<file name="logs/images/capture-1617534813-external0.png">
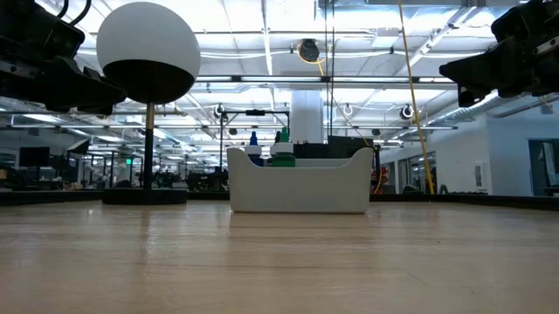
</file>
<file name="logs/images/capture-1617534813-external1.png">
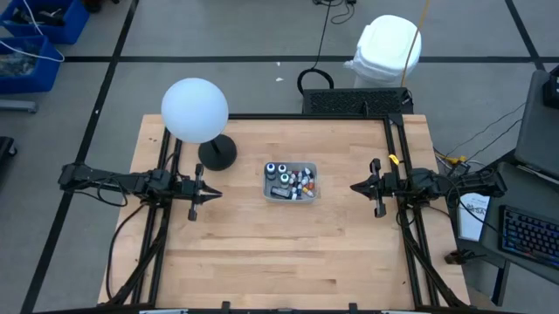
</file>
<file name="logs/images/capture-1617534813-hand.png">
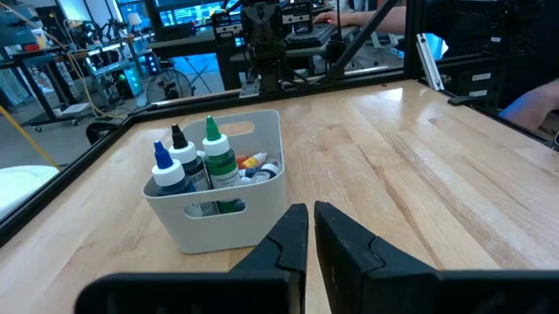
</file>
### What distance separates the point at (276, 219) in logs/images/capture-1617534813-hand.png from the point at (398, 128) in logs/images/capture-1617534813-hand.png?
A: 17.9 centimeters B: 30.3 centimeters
B

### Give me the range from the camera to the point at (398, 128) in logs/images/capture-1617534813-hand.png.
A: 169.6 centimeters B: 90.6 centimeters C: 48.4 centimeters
C

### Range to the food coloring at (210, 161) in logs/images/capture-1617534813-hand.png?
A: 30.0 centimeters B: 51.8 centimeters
A

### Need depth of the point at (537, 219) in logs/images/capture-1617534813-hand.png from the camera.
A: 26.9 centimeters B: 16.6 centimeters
A

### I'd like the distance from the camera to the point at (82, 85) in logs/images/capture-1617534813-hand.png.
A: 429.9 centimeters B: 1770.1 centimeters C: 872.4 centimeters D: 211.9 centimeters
A

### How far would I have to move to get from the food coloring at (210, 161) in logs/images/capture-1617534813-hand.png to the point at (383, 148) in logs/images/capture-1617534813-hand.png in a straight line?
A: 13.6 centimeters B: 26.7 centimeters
B

